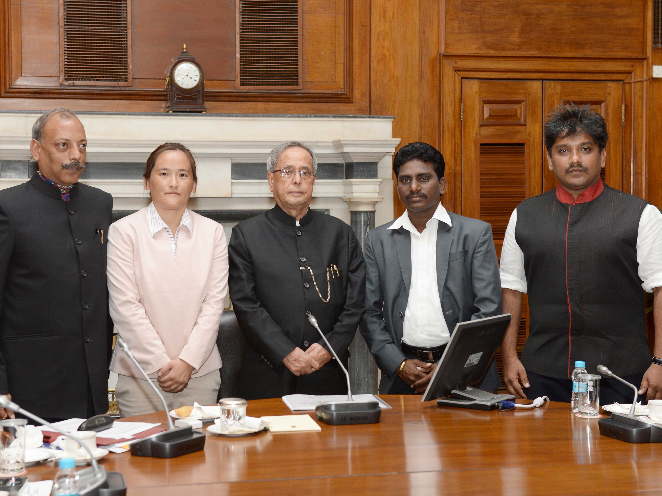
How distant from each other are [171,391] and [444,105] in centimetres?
269

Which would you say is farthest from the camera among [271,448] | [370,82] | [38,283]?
[370,82]

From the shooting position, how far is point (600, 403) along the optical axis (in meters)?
2.54

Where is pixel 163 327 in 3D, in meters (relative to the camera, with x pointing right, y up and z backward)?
(-0.63, -0.30, -2.52)

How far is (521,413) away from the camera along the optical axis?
2.15 meters

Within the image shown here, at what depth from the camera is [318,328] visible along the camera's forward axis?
7.44ft

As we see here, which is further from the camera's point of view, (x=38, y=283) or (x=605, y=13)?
(x=605, y=13)

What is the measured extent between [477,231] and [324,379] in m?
0.88

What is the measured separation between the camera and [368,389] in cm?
381

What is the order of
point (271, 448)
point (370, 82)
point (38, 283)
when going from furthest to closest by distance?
point (370, 82)
point (38, 283)
point (271, 448)

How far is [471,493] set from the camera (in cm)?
146

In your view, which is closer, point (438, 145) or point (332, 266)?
point (332, 266)

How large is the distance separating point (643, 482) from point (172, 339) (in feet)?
5.40

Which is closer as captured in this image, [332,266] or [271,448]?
[271,448]

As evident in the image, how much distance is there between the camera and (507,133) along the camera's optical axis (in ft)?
14.4

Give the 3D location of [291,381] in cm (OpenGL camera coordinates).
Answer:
(-16, -52, -262)

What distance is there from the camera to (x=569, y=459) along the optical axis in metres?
1.69

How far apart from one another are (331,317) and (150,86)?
2.10 metres

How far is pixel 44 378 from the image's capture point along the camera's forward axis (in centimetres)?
242

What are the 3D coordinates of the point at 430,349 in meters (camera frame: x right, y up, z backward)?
(0.39, -0.40, -2.67)

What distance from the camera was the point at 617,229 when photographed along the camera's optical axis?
2554 mm

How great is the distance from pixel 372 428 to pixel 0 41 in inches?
128

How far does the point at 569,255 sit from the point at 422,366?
0.71 meters
